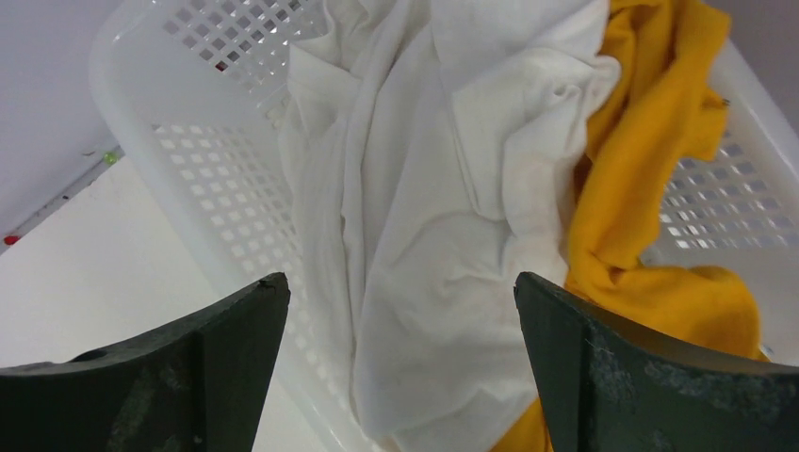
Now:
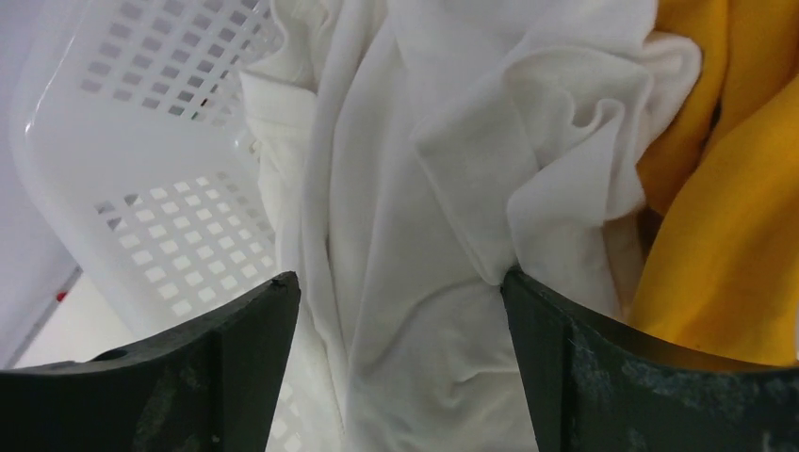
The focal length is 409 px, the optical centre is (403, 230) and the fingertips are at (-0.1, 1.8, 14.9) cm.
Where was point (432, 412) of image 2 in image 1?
[431, 299]
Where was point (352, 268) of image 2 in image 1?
[381, 193]
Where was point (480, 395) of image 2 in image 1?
[464, 290]
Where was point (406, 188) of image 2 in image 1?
[432, 139]
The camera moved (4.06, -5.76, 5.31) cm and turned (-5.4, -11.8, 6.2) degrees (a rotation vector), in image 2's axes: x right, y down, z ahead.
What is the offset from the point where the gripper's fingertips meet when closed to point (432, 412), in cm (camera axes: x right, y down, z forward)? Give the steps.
In image 1: (431, 299)
Lens distortion: small
With the camera's turn undone = (431, 299) rotated by (5.4, 11.8, -6.2) degrees = (523, 253)
Parallax in y = 253 - 412 = -159 px
Pixels from centre = 253 - 230 = 23 px
Depth = (focal length * move down - pixels from centre * move ahead) / parallax = (409 * (-5.76) - 23 * 5.31) / (-159) = (-2355.84 - 122.13) / (-159) = -2477.97 / (-159) = 15.6 cm
Right of the camera = (x - centre x) * depth / focal length = (432 - 403) * 15.6 / 409 = 1.1 cm
Down from the camera = (y - centre y) * depth / focal length = (412 - 230) * 15.6 / 409 = 6.9 cm
From the fingertips = (right, down, depth) - fingertips = (1.1, 6.9, 15.6) - (-0.1, 1.8, 14.9) = (1.2, 5.1, 0.7) cm
If I closed now, would that point be between the fingertips? no
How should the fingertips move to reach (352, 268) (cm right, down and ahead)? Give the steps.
In image 1: (381, 193)
Lens distortion: small
With the camera's turn undone = (381, 193) rotated by (5.4, 11.8, -6.2) degrees = (460, 151)
Parallax in y = 151 - 268 = -117 px
Pixels from centre = 151 - 230 = -79 px
Depth = (focal length * move down - pixels from centre * move ahead) / parallax = (409 * (-5.76) - (-79) * 5.31) / (-117) = (-2355.84 - (-419.49)) / (-117) = -1936.35 / (-117) = 16.6 cm
Right of the camera = (x - centre x) * depth / focal length = (352 - 403) * 16.6 / 409 = -2.1 cm
Down from the camera = (y - centre y) * depth / focal length = (268 - 230) * 16.6 / 409 = 1.5 cm
From the fingertips = (right, down, depth) - fingertips = (-2.1, 1.5, 16.6) - (-0.1, 1.8, 14.9) = (-2.0, -0.3, 1.7) cm
If I closed now, would that point be between the fingertips? maybe
